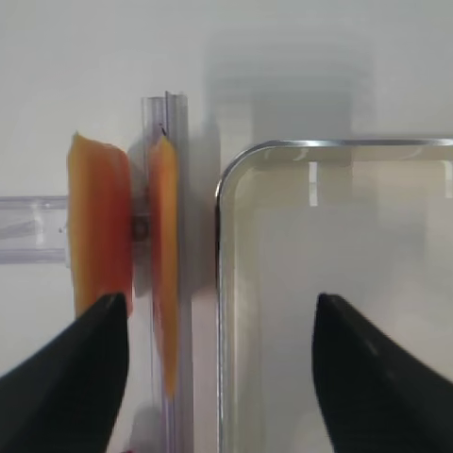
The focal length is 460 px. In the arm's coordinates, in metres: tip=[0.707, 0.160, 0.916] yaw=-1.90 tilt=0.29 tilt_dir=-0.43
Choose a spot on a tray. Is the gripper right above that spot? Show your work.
Tray: at (402, 226)
Spot straight below the gripper: (211, 239)
Gap right in the picture ≈ 0.101 m
Gap up in the picture ≈ 0.005 m
Picture right, in the arm's axes = (cos(yaw), sin(yaw)) = (cos(-1.90), sin(-1.90)) = (-0.323, -0.946)
Picture up, in the arm's axes = (-sin(yaw), cos(yaw)) = (0.946, -0.323)
Move = gap right × picture right + gap up × picture up = 0.101 × (-0.323, -0.946) + 0.005 × (0.946, -0.323) = (-0.028, -0.097) m
Target = tip + move = (0.707, 0.160) + (-0.028, -0.097) = (0.679, 0.063) m
Distance to move = √((-0.028)² + (-0.097)²) = 0.101 m
Lined up (within 0.02 m)? 0.101 ≥ 0.02, so no
